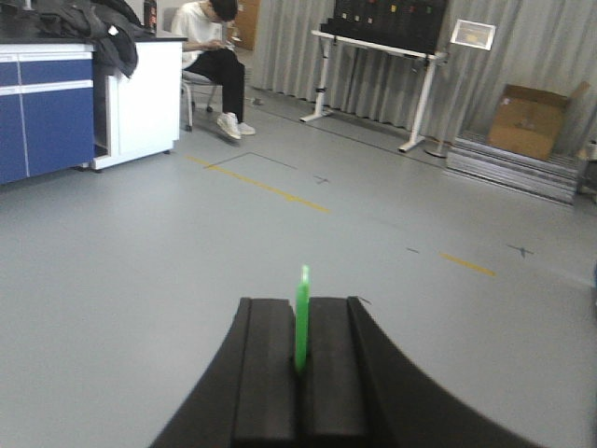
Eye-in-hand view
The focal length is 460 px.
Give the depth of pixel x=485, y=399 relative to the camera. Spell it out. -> one hundred fifty-five centimetres
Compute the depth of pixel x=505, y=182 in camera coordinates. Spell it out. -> three hundred sixty-nine centimetres
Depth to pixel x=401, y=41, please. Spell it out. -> three hundred eighty-eight centimetres
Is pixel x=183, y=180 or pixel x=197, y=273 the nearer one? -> pixel x=197, y=273
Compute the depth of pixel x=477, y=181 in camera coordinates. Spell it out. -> three hundred sixty-eight centimetres
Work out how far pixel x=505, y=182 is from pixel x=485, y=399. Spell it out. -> two hundred fifty-two centimetres
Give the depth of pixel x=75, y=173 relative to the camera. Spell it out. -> two hundred sixty-five centimetres
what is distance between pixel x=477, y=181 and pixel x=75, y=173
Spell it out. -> two hundred eighty-nine centimetres
